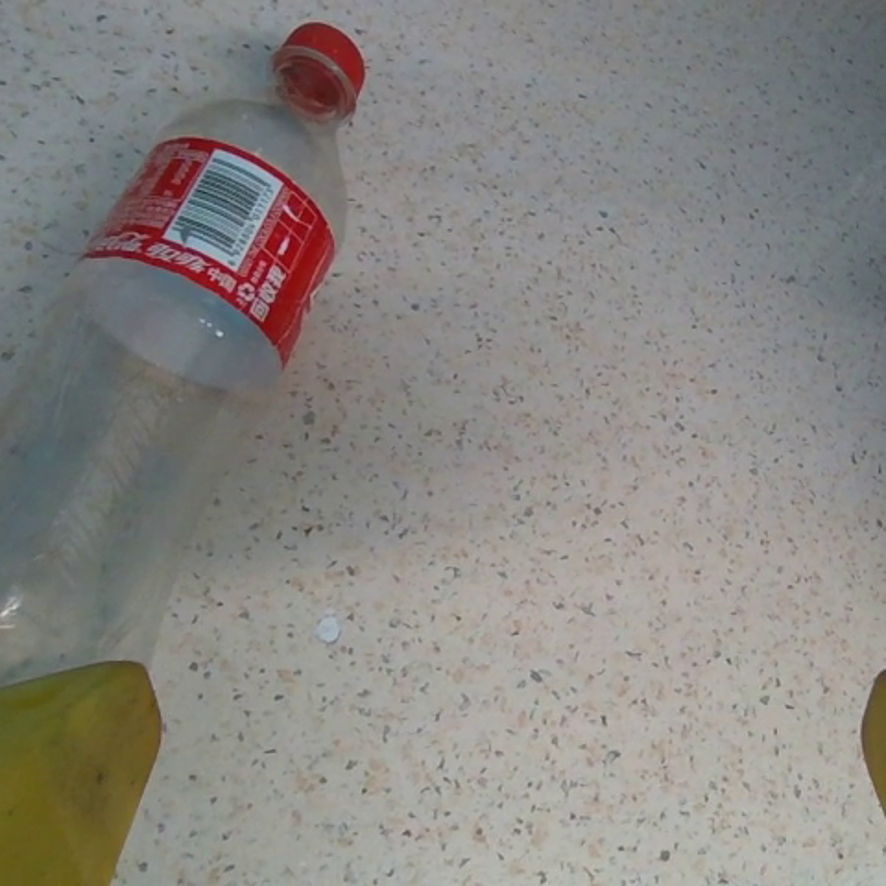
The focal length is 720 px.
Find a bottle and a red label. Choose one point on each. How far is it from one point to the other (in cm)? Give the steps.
Bottle: pixel (45, 558), depth: about 20.3 cm
Red label: pixel (209, 213), depth: about 19.0 cm
Offset across the image: about 10.8 cm
Depth offset = 20.3 - 19.0 = 1.3 cm
Total distance = sqrt(offset across the image^2 + depth offset^2) = sqrt(10.8^2 + 1.3^2) = 10.9 cm
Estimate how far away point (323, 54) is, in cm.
24.1
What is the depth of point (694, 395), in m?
0.314
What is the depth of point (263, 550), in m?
0.226
